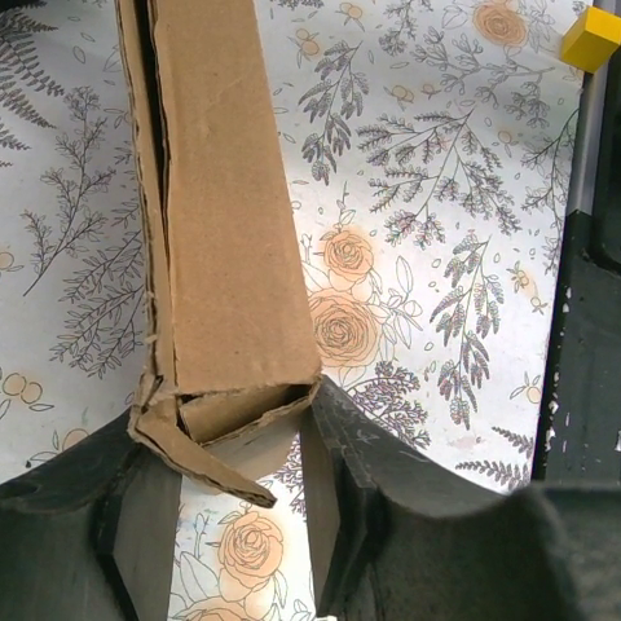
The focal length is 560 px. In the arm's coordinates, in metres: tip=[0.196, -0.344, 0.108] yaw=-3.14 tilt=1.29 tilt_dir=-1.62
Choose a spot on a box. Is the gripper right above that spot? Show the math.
Box: pixel (227, 384)
Spot straight below the gripper: (250, 386)
Gap right in the picture ≈ -0.011 m
Gap up in the picture ≈ -0.011 m
Picture right, in the arm's axes = (cos(yaw), sin(yaw)) = (cos(-3.14), sin(-3.14)) = (-1.000, -0.002)
Picture up, in the arm's axes = (-sin(yaw), cos(yaw)) = (0.002, -1.000)
Move = gap right × picture right + gap up × picture up = -0.011 × (-1.000, -0.002) + (-0.011) × (0.002, -1.000) = (0.011, 0.011) m
New position = tip + move = (0.196, -0.344) + (0.011, 0.011) = (0.207, -0.333) m
Distance to move = √(0.011² + 0.011²) = 0.016 m
Lined up (within 0.02 m)? 0.016 < 0.02, so yes
